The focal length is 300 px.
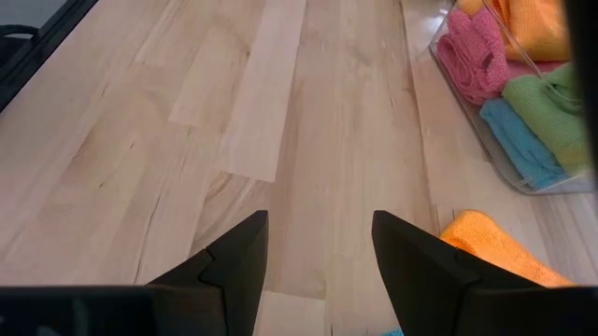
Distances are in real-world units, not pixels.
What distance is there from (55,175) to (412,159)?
0.281m

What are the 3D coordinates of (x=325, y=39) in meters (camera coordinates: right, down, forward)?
(0.032, -0.149, 0.348)

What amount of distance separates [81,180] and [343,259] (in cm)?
18.5

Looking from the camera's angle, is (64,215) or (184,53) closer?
(64,215)

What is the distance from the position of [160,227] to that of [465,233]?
0.228 metres

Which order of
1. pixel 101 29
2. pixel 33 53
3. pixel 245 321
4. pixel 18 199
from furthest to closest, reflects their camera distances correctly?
pixel 101 29 → pixel 33 53 → pixel 18 199 → pixel 245 321

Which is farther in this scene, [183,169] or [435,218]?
[435,218]

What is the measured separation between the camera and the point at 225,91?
0.270 meters

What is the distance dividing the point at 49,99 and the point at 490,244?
14.02 inches

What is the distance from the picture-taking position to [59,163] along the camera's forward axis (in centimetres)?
20.0

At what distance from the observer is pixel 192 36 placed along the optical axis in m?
0.294

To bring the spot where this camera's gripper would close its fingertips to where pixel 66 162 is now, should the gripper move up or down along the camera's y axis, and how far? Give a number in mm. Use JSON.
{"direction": "up", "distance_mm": 23}

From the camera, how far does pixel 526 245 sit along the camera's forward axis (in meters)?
0.268

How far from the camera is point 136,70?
0.841 ft

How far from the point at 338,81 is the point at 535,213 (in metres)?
0.232

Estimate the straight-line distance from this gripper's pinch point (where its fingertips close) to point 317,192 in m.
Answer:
0.132

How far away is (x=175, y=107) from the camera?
0.247 metres

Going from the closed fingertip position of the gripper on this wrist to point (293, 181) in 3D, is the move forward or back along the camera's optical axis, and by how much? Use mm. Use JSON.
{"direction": "forward", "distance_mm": 132}

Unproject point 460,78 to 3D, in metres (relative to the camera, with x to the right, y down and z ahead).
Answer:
(0.187, -0.105, 0.349)

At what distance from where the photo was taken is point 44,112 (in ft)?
0.708

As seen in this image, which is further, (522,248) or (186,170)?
(522,248)

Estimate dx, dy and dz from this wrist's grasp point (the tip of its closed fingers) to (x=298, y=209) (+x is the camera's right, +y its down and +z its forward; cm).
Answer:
(-1.0, 1.1, 12.0)

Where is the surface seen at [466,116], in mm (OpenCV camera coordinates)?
(191, -61, 343)

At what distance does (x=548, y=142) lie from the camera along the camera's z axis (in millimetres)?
281

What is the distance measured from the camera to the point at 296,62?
315 mm

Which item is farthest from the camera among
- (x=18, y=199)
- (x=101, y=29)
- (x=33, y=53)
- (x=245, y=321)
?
(x=101, y=29)

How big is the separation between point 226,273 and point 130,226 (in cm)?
16.0
